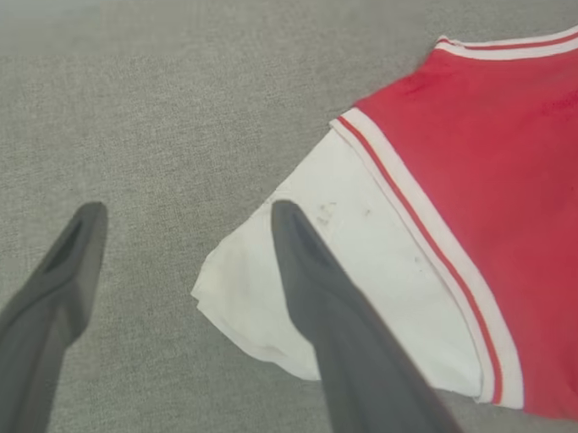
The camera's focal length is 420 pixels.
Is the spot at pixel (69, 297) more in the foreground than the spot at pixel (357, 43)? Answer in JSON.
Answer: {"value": true}
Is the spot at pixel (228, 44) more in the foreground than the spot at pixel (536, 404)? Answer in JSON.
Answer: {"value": false}
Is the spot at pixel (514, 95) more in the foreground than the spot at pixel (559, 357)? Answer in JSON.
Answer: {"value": false}
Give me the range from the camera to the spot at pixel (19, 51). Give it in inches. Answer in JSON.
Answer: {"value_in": 9.7}
